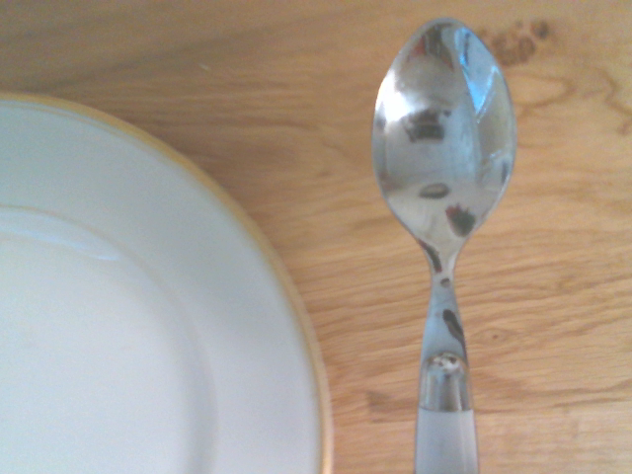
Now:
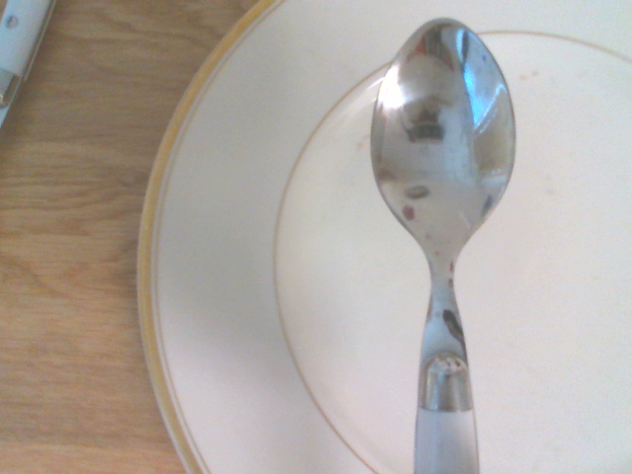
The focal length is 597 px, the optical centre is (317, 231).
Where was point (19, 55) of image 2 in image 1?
out of view
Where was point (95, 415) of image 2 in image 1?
out of view
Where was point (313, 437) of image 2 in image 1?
out of view
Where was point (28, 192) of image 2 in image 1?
out of view
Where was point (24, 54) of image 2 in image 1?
out of view
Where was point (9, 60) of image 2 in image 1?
out of view
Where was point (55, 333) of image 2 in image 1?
out of view
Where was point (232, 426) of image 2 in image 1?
out of view
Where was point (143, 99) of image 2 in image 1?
out of view
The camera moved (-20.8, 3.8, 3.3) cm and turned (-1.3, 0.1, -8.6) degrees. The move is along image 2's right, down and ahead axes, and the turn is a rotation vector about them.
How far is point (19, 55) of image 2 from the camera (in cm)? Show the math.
Same point in image 1: out of view, so can't triangulate
Depth ≈ 21.5 cm
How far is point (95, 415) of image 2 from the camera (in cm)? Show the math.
Same point in image 1: out of view, so can't triangulate
Depth ≈ 20.2 cm
